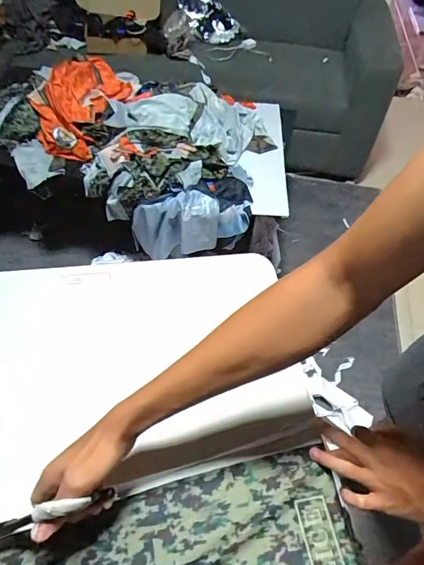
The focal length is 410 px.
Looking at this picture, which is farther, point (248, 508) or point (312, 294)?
point (248, 508)

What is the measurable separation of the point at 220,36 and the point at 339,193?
925mm

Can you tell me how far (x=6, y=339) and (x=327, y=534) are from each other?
544mm

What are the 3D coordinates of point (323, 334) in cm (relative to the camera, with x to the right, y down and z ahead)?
(9.7, 4.5, 35.3)

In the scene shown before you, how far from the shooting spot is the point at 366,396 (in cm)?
129.3

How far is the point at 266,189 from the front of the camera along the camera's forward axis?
49.08 inches

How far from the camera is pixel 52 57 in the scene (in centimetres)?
174.5

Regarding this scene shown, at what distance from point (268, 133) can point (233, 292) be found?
36.67 inches

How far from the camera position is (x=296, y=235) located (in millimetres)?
1752

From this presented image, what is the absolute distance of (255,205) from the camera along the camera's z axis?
1.19 metres

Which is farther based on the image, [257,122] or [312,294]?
[257,122]

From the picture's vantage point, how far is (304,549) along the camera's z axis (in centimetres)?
42.5

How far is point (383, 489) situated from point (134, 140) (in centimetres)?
105.8

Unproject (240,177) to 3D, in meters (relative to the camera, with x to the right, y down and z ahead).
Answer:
(0.087, -0.324, 1.248)

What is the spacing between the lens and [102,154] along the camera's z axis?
1.23m

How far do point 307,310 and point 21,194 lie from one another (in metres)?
1.40

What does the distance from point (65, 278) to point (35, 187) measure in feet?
2.44

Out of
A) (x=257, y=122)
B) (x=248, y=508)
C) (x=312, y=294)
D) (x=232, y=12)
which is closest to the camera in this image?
(x=312, y=294)

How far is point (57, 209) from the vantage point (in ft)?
5.24

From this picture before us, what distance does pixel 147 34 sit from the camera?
1.72m

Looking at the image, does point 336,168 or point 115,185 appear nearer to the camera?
point 115,185

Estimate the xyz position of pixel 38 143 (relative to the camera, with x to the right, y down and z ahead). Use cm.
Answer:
(-54.8, -44.0, 128.0)

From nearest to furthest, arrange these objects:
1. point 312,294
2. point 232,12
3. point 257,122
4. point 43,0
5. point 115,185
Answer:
1. point 312,294
2. point 115,185
3. point 257,122
4. point 43,0
5. point 232,12
